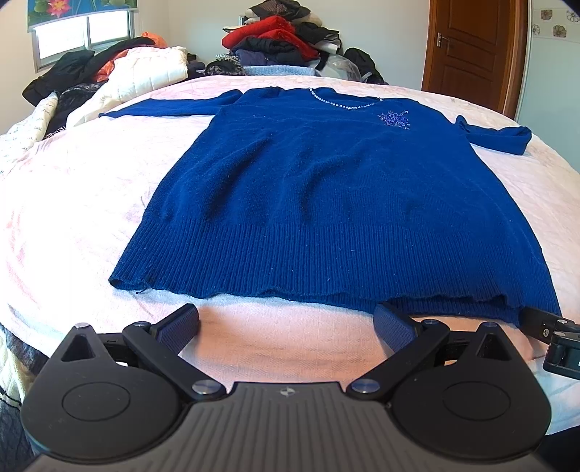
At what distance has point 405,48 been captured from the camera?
1771mm

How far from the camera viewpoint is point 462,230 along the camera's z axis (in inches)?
6.88

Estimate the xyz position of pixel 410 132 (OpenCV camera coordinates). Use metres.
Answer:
(0.190, -0.167, 0.362)

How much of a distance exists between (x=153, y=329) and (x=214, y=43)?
295.2 cm

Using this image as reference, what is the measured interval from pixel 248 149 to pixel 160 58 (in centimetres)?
78.4

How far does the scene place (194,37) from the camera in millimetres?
2119

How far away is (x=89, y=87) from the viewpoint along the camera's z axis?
27.28 inches

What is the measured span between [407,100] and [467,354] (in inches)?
22.54

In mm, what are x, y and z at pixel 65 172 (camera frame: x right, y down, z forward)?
(-316, -99, 285)

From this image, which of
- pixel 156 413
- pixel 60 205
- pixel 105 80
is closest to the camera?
pixel 156 413

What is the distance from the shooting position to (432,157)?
0.958 ft

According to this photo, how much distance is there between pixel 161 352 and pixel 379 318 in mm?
101

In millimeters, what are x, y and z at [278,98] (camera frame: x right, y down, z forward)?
(-15, -274, 471)

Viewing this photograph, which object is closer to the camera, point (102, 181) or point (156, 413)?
point (156, 413)

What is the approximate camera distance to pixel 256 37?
1.478 metres

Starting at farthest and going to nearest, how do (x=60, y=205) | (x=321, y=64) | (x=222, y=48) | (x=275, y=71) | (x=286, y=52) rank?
(x=222, y=48), (x=321, y=64), (x=286, y=52), (x=275, y=71), (x=60, y=205)

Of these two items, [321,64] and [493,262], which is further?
[321,64]

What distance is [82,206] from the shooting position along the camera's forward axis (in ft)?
0.724

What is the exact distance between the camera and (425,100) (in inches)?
24.56

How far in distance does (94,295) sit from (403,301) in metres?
0.191

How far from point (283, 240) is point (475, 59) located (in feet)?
9.050

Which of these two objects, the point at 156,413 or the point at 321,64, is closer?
the point at 156,413

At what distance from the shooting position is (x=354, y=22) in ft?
5.670
